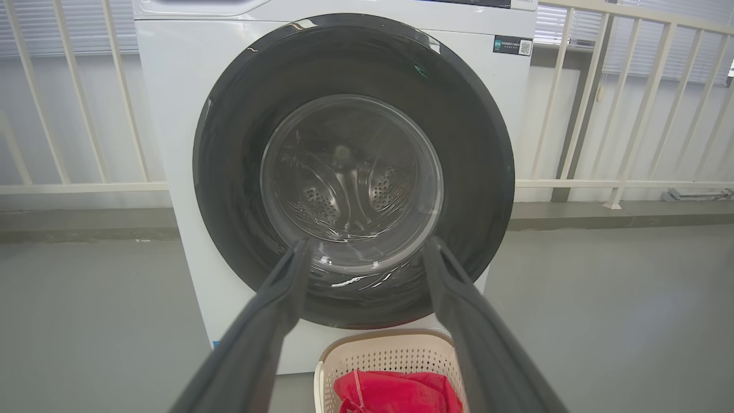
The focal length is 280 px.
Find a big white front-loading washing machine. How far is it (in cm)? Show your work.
Position in the image: (337, 104)
Edges: (169, 186), (513, 186)
Span in the image = 513 − 169 = 344 px
Real span ≈ 55.9 cm
Distance from the camera = focal length × real span / span in the image = 280 × 55.9 / 344 = 45.5 cm
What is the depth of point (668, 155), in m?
1.559
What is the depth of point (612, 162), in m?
1.566
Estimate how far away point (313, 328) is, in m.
0.603
